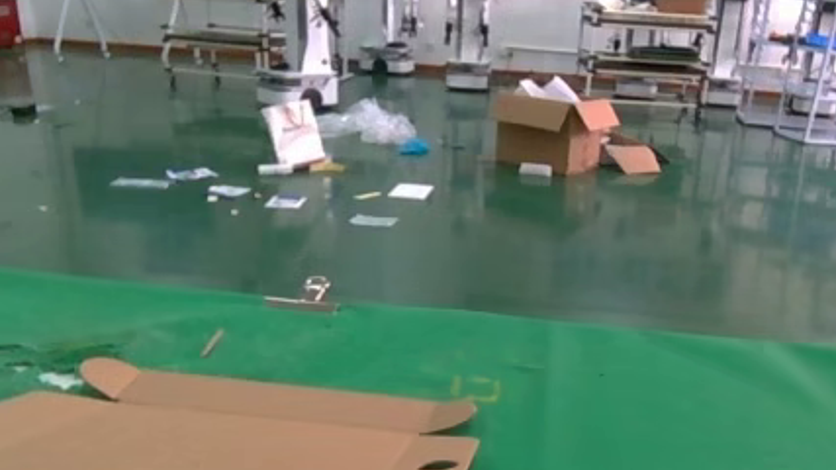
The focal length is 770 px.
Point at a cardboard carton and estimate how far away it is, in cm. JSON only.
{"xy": [555, 134], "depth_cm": 414.1}
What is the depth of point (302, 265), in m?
2.945
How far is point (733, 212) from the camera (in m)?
3.867
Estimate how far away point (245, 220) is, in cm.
333.4
